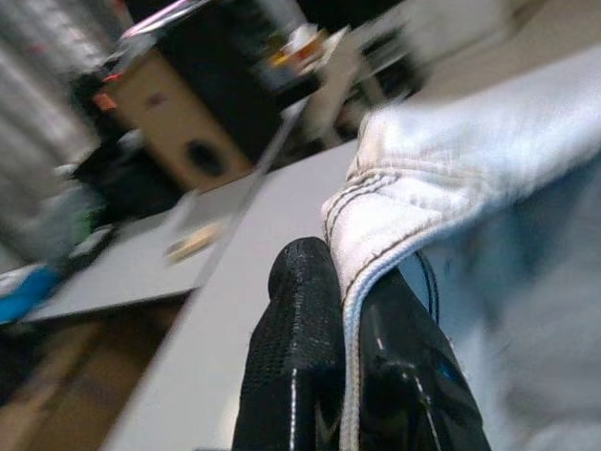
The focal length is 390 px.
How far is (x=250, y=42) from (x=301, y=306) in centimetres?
101.8

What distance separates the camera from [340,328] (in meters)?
0.06

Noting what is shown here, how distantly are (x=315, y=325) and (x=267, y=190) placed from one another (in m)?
0.76

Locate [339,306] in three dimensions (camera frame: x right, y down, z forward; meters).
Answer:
(0.007, 0.014, 0.066)

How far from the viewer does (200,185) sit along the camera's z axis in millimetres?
1006

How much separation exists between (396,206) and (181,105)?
868 mm

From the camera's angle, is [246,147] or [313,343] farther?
[246,147]

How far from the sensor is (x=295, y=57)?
3.717 feet

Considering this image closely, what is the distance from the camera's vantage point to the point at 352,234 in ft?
0.26

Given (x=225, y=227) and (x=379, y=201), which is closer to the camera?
(x=379, y=201)

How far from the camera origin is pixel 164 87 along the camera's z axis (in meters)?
0.85

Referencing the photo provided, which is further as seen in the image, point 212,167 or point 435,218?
point 212,167

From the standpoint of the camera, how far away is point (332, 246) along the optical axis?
3.15 inches

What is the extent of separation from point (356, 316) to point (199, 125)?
0.88 m

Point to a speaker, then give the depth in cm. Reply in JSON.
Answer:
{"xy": [185, 122], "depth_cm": 88.5}

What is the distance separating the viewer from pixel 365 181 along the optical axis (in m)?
0.10

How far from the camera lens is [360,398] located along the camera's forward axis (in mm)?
60

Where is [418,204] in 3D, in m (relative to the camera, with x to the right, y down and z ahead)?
(0.025, -0.005, 0.084)
